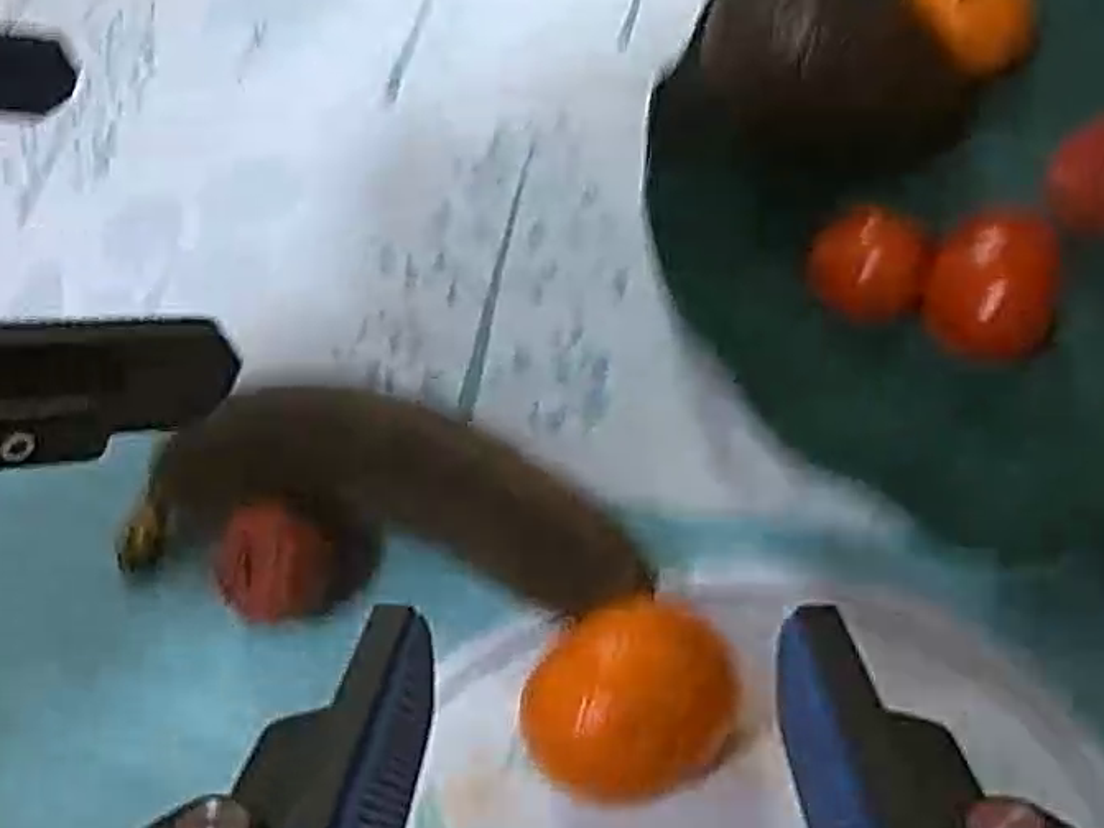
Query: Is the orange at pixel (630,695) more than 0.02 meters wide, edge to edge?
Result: yes
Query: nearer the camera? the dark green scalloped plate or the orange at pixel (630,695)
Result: orange
